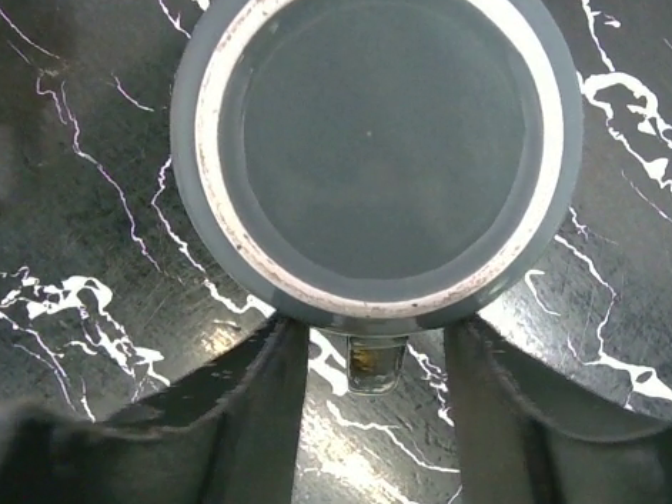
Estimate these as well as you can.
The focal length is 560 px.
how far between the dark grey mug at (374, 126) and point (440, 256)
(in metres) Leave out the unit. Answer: 0.029
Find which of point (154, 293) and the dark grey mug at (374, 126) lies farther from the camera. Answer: point (154, 293)
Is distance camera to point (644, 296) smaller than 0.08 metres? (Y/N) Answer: N.
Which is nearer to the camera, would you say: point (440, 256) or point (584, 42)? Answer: point (440, 256)
